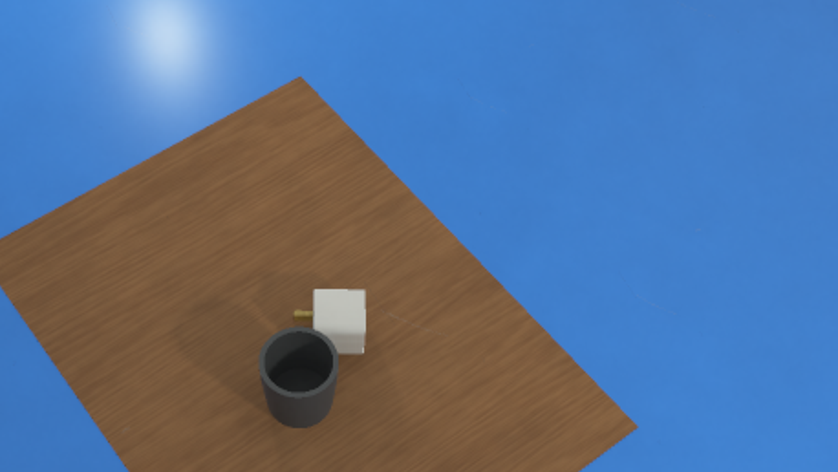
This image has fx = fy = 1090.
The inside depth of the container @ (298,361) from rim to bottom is 2 inches.
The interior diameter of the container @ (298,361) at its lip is 2 inches.
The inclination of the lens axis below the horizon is 55°.
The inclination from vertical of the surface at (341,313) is 90°.
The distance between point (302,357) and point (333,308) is 2 inches.
